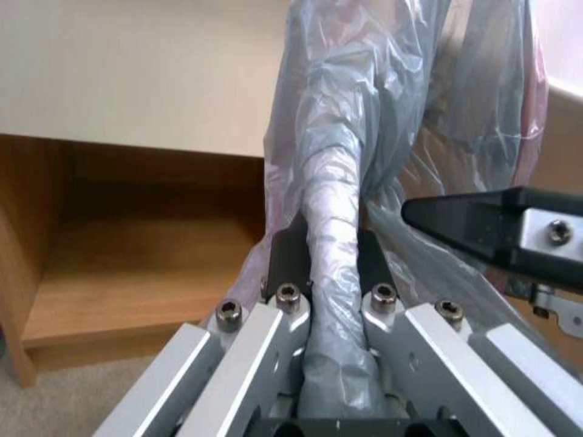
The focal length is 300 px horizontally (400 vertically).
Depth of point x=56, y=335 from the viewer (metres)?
0.367
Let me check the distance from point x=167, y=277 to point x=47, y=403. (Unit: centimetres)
18.6
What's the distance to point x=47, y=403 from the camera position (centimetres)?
37.4
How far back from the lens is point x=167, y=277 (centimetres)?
47.4
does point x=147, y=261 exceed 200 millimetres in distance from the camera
Yes.
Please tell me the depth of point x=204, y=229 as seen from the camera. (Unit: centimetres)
57.6
